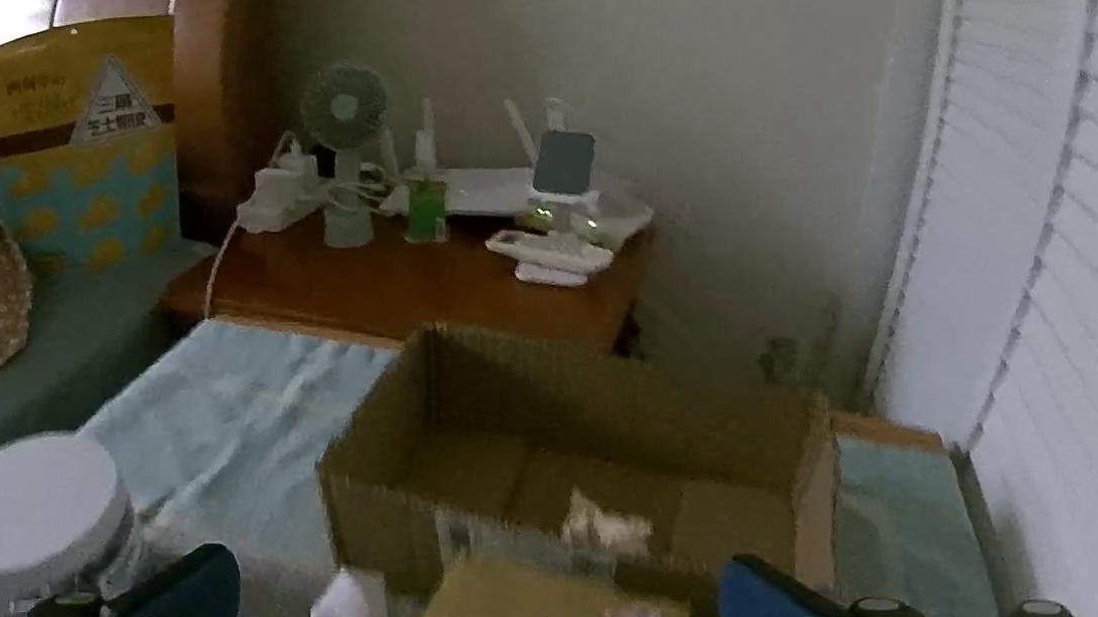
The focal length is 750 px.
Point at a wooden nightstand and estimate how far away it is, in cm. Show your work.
Pixel: (393, 286)
Edge pixels: (218, 275), (639, 288)
Size in the image = √((639 − 218)² + (288 − 275)²) = 421 px
True size ≈ 45.3 cm
Depth = focal length × true size ÷ size in the image = 750 × 45.3 ÷ 421 = 80.7 cm
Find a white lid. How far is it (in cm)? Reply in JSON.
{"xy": [36, 512], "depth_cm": 28.0}
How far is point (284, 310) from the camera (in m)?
0.709
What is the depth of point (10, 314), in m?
0.699
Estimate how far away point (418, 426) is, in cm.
41.3
